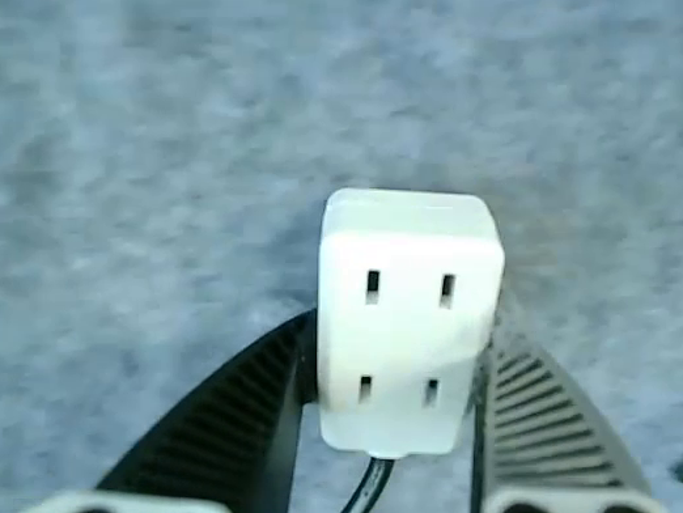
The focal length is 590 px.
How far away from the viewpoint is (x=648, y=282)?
14.2 centimetres

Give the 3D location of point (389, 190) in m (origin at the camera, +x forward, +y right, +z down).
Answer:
(0.111, 0.009, -0.012)

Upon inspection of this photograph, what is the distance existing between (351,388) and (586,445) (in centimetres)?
4.4

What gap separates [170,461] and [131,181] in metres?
0.044

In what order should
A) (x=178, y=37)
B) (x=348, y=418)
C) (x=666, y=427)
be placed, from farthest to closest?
(x=666, y=427)
(x=348, y=418)
(x=178, y=37)

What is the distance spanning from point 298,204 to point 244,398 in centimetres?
3.5

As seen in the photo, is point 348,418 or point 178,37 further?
point 348,418

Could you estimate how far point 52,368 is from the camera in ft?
0.372

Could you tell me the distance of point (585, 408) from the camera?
0.315ft

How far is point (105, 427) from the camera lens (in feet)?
0.407

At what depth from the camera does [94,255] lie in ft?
0.339

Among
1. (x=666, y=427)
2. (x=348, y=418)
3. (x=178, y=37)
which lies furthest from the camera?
(x=666, y=427)

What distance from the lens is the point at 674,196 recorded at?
13.0 centimetres

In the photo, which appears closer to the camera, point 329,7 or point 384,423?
point 329,7

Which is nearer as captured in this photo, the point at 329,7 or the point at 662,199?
the point at 329,7

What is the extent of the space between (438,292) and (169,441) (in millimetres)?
50

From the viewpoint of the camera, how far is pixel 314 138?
0.102 meters

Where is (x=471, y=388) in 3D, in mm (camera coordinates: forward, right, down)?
(115, 25, 26)

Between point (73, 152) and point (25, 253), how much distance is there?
2.0cm

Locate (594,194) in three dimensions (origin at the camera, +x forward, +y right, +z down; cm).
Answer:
(12.4, 5.4, -1.3)

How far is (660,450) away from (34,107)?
0.191 m

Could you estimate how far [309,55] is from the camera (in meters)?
0.094

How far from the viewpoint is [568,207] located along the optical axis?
4.89 inches
